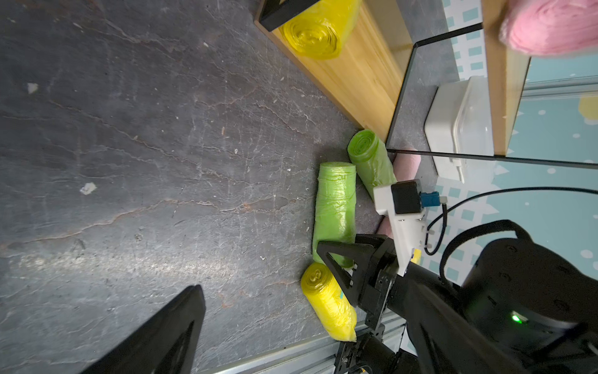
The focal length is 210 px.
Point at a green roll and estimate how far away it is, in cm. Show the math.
Pixel: (335, 198)
Opposite edges: (315, 211), (354, 214)
Span in pixels = √((354 - 315)² + (214 - 211)²) = 39 px
Actual span ≈ 5.3 cm
Distance from the camera = focal length · actual span / span in pixels = 210 · 5.3 / 39 = 28.5 cm
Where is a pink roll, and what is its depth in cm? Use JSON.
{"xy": [547, 27], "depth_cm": 11.7}
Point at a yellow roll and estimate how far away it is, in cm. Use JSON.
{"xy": [320, 289], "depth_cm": 27.2}
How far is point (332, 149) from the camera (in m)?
0.303
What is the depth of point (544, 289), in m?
0.137
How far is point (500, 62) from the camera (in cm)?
14.3
